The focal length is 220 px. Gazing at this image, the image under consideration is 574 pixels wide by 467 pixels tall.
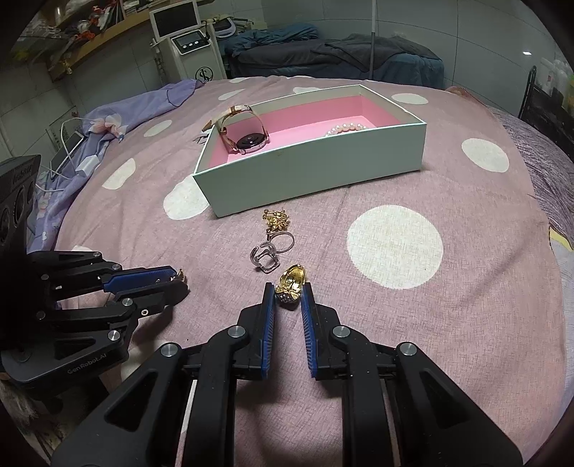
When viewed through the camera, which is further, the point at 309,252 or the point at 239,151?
the point at 239,151

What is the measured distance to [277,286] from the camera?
5.12 inches

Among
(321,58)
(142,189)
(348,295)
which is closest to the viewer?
(348,295)

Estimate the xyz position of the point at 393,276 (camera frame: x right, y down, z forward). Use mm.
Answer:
(66, 27, 122)

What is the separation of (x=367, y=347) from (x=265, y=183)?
14.0 cm

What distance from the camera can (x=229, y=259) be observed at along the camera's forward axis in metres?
0.158

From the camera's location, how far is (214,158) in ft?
0.693

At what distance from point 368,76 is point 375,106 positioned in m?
0.683

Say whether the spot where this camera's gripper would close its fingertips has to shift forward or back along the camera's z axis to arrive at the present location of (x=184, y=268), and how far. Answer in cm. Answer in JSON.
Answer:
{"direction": "forward", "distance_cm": 3.2}

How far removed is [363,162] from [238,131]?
18.3cm

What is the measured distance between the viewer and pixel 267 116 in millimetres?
264

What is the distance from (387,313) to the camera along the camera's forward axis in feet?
0.355

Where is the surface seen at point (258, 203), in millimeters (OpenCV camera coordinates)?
(-23, -25, 186)

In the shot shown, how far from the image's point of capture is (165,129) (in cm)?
38.1

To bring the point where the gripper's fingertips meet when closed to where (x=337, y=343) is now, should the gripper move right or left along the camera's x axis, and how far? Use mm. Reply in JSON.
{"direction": "right", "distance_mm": 18}

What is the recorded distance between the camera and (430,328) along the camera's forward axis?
94mm

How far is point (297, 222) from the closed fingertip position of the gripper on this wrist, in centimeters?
5.9

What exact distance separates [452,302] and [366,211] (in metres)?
0.093

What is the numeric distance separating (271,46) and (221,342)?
1.815 m

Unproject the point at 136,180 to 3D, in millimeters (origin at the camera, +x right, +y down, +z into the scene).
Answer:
(-222, -77, 268)

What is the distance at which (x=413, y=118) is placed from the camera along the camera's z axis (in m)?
0.156

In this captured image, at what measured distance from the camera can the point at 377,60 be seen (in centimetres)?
60.0

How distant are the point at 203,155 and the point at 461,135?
310 mm

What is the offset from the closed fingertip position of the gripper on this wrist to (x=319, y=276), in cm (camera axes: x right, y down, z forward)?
(2.0, -0.9, 0.5)

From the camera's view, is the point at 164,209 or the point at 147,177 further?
the point at 147,177

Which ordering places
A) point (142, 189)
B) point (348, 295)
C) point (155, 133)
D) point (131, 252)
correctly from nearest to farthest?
1. point (348, 295)
2. point (131, 252)
3. point (142, 189)
4. point (155, 133)

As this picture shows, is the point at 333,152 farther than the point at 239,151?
No
